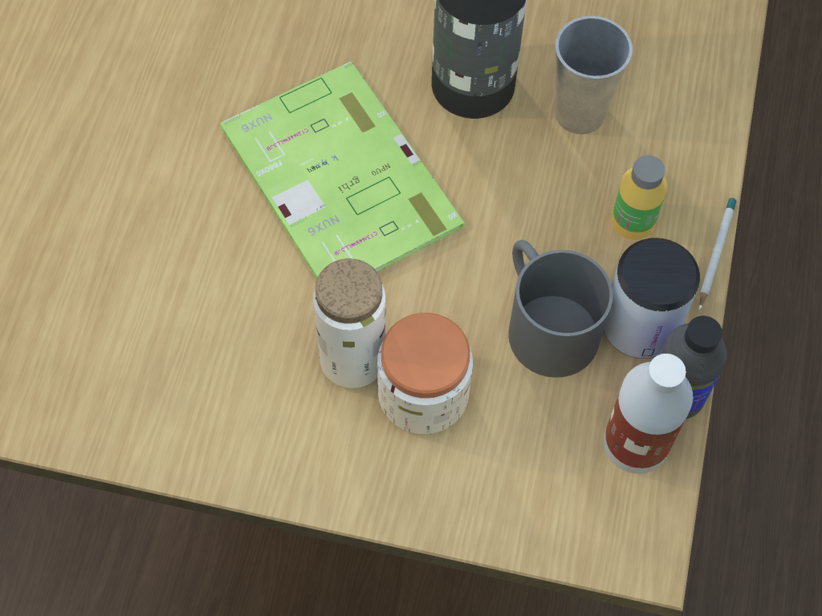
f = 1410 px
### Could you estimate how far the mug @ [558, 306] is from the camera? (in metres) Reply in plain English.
The mug @ [558, 306] is at a depth of 1.36m.

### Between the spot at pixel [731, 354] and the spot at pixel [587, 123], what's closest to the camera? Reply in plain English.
The spot at pixel [731, 354] and the spot at pixel [587, 123] differ in depth, and the closer of them is the spot at pixel [587, 123].

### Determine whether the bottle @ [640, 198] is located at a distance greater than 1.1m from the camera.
yes

